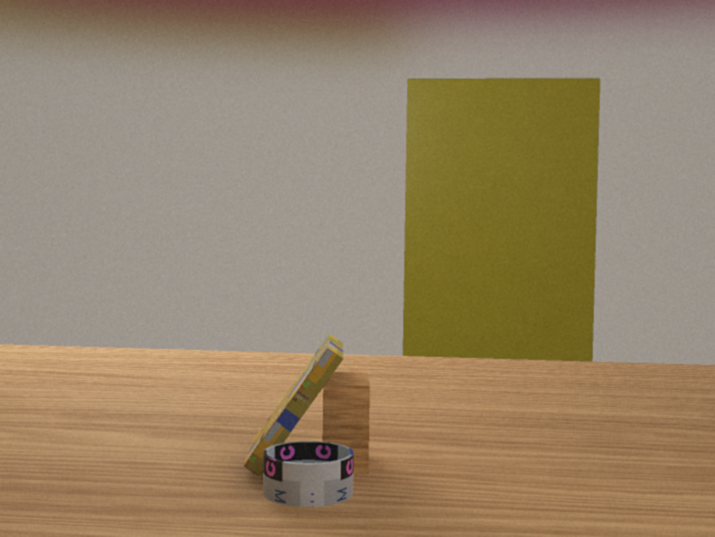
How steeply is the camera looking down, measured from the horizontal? 3°
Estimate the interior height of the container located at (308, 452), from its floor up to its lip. 2.4 cm
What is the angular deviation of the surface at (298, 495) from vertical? 0°
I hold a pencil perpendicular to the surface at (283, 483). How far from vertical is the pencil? 90°
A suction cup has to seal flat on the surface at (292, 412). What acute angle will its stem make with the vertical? 90°
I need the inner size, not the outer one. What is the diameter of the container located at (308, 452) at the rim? 5.3 cm
